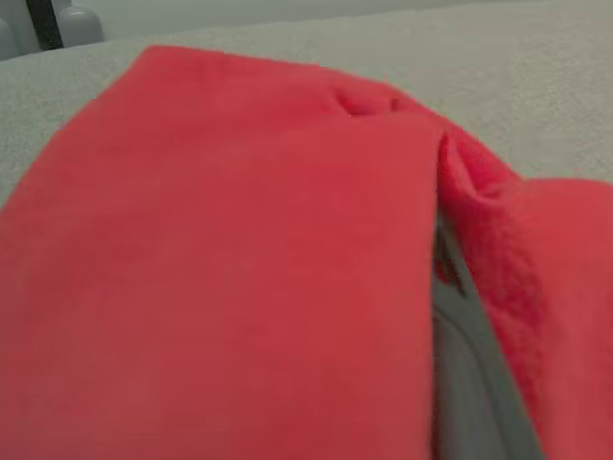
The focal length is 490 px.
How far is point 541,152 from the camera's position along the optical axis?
245mm

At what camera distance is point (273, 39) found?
33.0 cm

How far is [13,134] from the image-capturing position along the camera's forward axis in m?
0.249

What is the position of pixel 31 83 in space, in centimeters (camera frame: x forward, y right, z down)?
(28.5, -14.5, -7.9)

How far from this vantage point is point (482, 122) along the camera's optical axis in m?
0.260

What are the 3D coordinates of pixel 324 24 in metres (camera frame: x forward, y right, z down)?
(0.355, 0.013, -0.152)

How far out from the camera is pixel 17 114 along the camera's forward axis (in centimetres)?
26.2

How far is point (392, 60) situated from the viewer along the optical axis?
309 mm

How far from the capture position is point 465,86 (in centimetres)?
28.7

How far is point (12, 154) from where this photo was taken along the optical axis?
0.241 meters

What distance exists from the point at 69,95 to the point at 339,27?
7.16 inches

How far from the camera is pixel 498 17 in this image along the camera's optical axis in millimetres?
379

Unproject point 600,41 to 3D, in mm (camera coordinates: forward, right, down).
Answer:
(349, 237, -155)
